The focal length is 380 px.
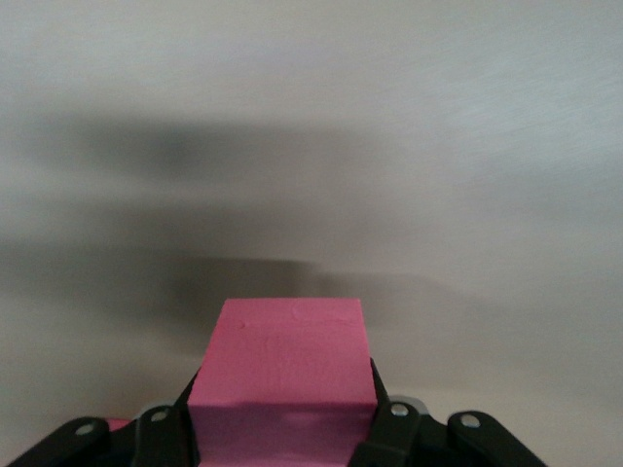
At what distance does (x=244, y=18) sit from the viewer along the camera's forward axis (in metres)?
0.196

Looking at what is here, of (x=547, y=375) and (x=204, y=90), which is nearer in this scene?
(x=204, y=90)

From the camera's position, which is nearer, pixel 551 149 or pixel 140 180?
pixel 551 149

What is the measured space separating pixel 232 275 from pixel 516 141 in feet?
0.588

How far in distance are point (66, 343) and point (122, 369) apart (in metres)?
0.044

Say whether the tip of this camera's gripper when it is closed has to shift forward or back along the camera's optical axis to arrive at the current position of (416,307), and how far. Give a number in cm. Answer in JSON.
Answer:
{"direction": "forward", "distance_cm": 6.4}

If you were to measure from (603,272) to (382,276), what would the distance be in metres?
0.122

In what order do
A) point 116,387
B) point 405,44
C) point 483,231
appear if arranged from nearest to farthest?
point 405,44
point 483,231
point 116,387

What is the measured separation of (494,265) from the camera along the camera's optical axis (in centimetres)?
21.5

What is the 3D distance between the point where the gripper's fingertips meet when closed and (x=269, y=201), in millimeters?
99

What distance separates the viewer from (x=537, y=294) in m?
0.216

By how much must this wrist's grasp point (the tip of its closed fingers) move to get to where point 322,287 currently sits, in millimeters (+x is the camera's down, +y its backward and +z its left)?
(-28, -68, -16)

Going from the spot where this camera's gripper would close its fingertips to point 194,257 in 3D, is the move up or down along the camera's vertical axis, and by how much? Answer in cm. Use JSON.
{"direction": "up", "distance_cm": 4.6}

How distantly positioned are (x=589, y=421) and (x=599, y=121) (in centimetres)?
18.2

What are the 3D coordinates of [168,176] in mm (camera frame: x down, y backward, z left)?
(-35, -225, 87)

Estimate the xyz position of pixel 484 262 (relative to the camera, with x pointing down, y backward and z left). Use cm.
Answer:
(1.6, -21.5, -9.8)

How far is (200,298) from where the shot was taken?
0.244 meters

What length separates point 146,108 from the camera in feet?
0.705

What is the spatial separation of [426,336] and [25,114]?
27.8 cm

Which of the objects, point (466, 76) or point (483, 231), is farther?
point (483, 231)

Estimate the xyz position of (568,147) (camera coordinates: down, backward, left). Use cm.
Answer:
(-4.5, -19.3, -13.2)

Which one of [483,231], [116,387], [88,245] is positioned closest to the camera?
[483,231]

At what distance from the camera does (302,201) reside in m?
0.219

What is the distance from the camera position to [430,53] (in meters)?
0.189

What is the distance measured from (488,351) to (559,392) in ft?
0.170

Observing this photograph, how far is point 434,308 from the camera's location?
226 millimetres

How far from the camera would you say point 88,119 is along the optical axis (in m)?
0.221
